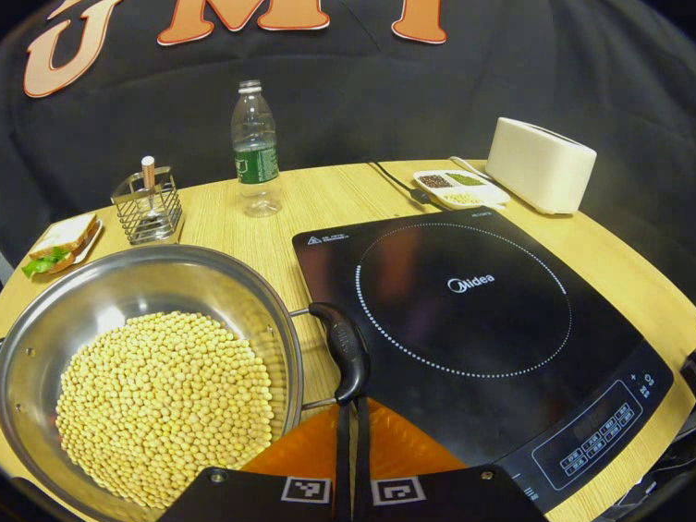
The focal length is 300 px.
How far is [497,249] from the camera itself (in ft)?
0.900

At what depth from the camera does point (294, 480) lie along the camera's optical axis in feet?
0.204

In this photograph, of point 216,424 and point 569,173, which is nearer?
point 216,424

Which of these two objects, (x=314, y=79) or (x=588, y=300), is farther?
(x=314, y=79)

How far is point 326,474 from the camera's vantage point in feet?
0.232

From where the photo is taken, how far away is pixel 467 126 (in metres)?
0.726

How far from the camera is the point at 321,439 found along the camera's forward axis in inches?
3.78

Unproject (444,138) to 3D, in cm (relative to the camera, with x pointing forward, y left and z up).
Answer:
(74.3, -27.3, 39.7)

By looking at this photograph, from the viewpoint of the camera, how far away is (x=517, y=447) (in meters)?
0.116

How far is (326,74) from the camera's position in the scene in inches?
21.55

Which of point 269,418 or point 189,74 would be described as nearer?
point 269,418

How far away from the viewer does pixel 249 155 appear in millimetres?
373

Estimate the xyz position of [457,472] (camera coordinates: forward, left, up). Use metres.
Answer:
(0.062, -0.033, -0.071)

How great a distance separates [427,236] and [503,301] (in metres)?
0.109

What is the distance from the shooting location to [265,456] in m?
0.080

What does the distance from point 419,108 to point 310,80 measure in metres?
0.294

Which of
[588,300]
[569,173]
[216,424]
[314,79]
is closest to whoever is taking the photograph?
[216,424]

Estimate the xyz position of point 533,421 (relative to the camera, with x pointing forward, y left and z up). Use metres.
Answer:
(0.128, -0.114, -0.111)

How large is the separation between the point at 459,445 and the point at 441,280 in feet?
0.490

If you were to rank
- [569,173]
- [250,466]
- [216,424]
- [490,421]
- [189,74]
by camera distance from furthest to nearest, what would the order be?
[189,74]
[569,173]
[216,424]
[490,421]
[250,466]

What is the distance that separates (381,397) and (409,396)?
0.053 feet

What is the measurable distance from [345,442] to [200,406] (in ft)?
0.452

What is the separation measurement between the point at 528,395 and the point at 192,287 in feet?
0.914
